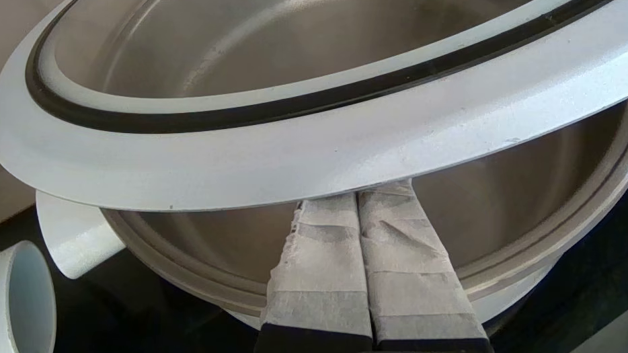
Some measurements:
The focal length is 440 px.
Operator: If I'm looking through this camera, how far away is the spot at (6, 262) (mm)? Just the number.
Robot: 245
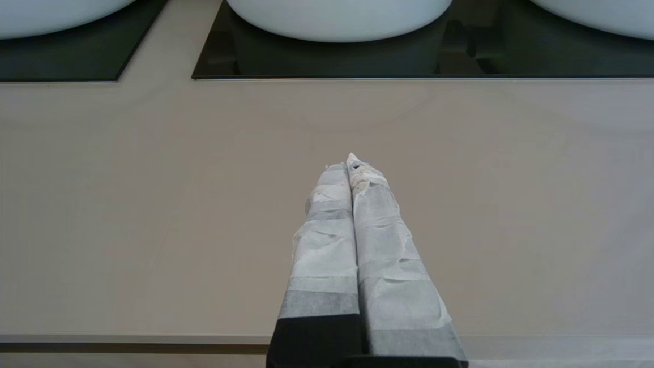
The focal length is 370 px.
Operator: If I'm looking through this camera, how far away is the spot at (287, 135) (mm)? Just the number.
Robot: 336
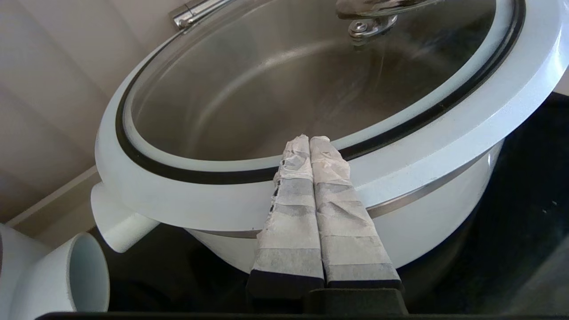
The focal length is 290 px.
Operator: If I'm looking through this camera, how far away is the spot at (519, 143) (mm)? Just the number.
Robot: 269
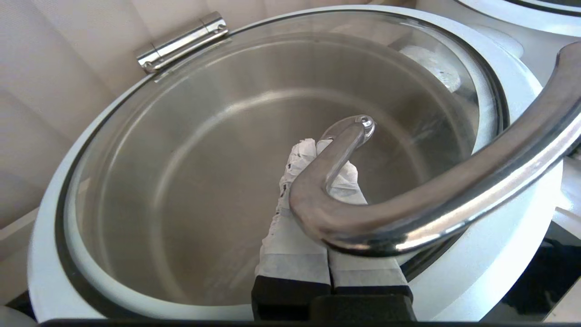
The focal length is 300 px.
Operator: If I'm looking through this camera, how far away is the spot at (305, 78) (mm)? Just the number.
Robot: 359
